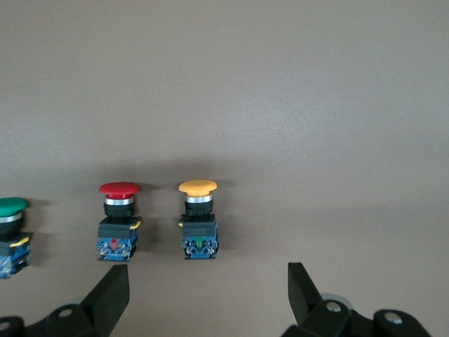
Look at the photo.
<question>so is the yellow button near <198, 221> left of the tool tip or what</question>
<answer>Yes</answer>
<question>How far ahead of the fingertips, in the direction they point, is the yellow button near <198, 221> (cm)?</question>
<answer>11cm</answer>
